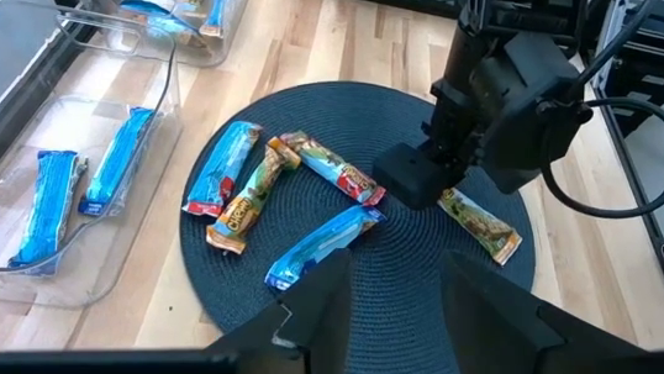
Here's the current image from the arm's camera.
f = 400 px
Checking: how far is the spot at (430, 106) from the spot at (600, 6)? (Unit: mm)
Answer: Approx. 365 millimeters
What depth does the camera see the spot at (430, 106) at? (Unit: mm)
Answer: Approx. 531 millimeters
What depth would a depth sensor at the camera report for the spot at (600, 6)? (Unit: mm)
Answer: Approx. 618 millimeters
camera to the spot at (525, 83) distance pls
(Unit: mm)
Answer: Approx. 238 millimeters
Compare the spot at (215, 105) with the spot at (498, 54): which one is closer to the camera?
Answer: The spot at (498, 54)
Camera distance of the spot at (275, 153)? (Unit: mm)
Answer: Approx. 426 millimeters
What's the distance between the spot at (275, 153) and the spot at (498, 54)? (Unit: mm)
Answer: Approx. 240 millimeters
